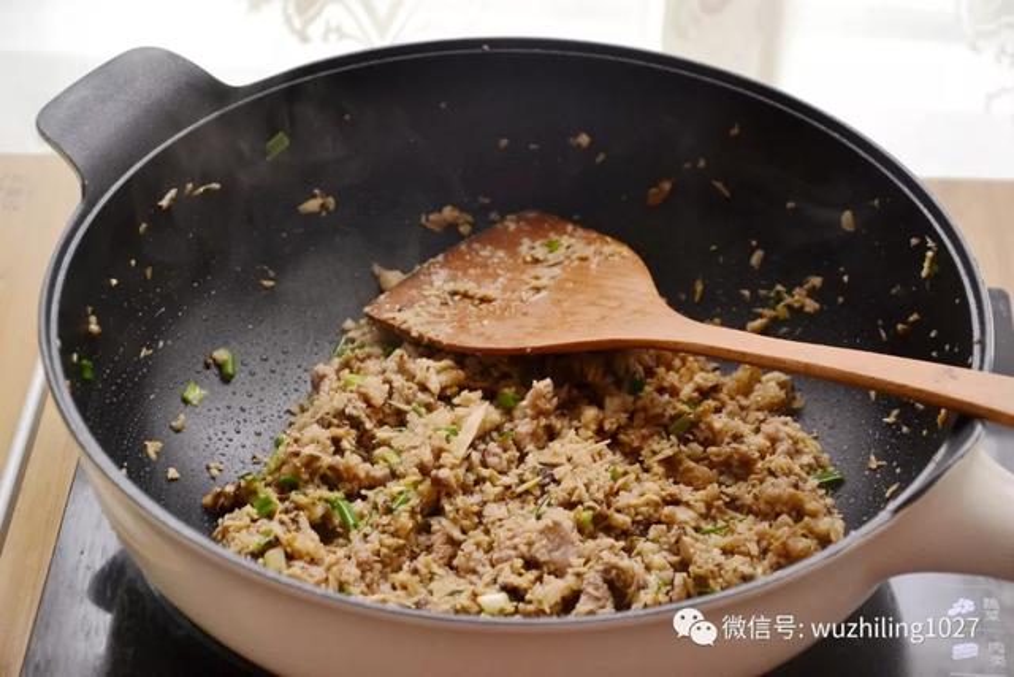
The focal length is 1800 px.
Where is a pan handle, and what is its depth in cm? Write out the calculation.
Location: (129, 113)
Edges: (54, 148), (209, 75)
Size in pixels = √((209 − 54)² + (148 − 75)²) = 171 px
Real size ≈ 5.8 cm
Depth = focal length × real size ÷ size in pixels = 1800 × 5.8 ÷ 171 = 61.1 cm
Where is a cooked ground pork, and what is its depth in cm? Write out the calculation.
Location: (533, 479)
Edges: (205, 498), (827, 465)
Size in pixels = √((827 − 205)² + (498 − 465)²) = 623 px
Real size ≈ 20.9 cm
Depth = focal length × real size ÷ size in pixels = 1800 × 20.9 ÷ 623 = 60.4 cm
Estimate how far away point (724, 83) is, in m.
0.653
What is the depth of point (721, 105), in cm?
65.9
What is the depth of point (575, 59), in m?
0.672
